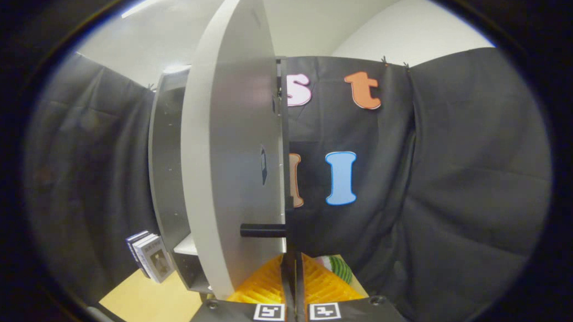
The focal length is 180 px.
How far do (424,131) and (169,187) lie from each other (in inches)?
43.43

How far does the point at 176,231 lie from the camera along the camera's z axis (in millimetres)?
460

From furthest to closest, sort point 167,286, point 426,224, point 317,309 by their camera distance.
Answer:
point 426,224 → point 167,286 → point 317,309

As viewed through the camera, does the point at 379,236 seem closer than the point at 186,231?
No

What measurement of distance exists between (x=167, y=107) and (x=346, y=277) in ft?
3.01

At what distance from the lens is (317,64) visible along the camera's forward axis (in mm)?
840

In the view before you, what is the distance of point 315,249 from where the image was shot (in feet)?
2.83

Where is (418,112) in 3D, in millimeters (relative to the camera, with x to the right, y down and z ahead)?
(679, -319, 730)

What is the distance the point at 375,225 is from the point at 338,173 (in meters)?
0.40

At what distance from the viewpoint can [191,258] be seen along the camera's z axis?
495 millimetres

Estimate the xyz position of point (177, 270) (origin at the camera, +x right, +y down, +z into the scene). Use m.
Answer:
(-0.365, 0.390, 0.398)

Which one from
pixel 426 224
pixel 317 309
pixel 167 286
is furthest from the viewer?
pixel 426 224

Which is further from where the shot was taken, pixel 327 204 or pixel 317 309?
pixel 327 204

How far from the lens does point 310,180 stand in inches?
33.50

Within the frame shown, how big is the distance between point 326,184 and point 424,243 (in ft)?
2.08

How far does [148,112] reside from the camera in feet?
2.81

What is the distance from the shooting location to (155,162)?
405mm

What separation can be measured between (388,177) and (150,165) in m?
0.97

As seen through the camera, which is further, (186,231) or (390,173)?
(390,173)

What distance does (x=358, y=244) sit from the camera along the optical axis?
2.776 feet

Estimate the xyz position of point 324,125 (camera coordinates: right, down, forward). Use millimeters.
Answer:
(177, -196, 842)

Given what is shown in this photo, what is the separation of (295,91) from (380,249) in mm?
1131

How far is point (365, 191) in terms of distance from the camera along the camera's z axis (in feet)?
2.74
